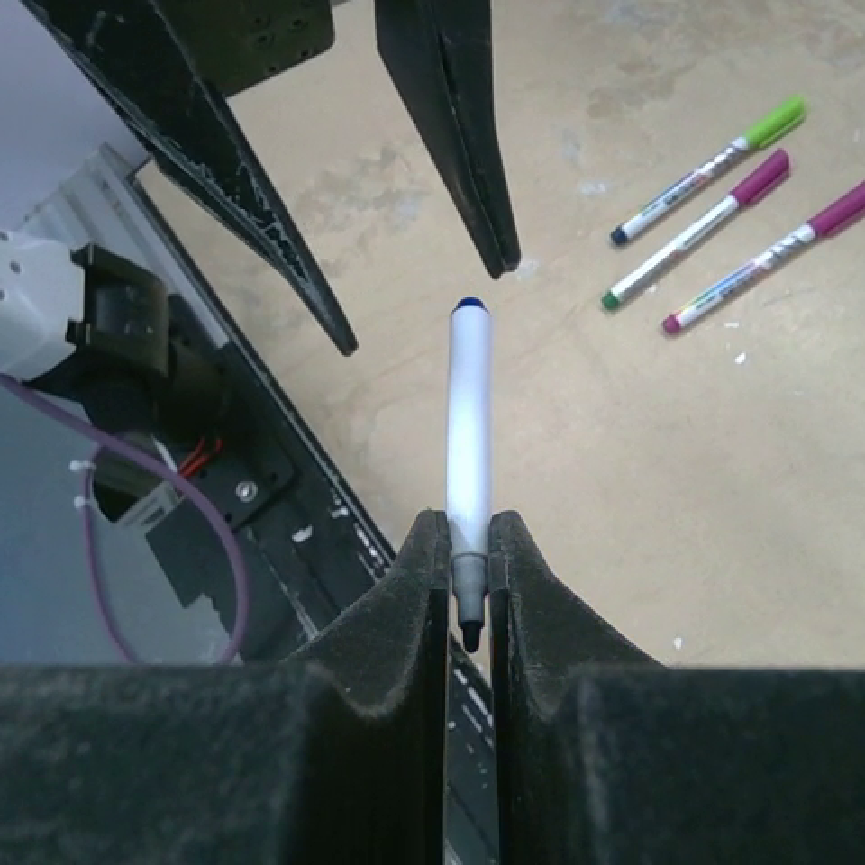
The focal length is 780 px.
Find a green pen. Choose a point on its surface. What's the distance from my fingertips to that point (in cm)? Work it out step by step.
Where the fingertips would meet: pixel (471, 526), depth ≈ 15.0 cm
Green pen: pixel (786, 118), depth ≈ 47.4 cm
Forward = object depth − fingertip depth = 47.4 − 15.0 = 32.4 cm
Right of the fingertips ≈ 19.0 cm
Down from the fingertips ≈ -21.5 cm
Total distance = √(forward² + right² + down²) = √(32.4² + 19.0² + (-21.5)²) = 43.3 cm
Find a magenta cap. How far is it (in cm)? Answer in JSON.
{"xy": [855, 202], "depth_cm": 44.3}
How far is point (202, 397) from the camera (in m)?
0.51
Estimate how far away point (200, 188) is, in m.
0.18
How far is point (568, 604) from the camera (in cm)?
9.6
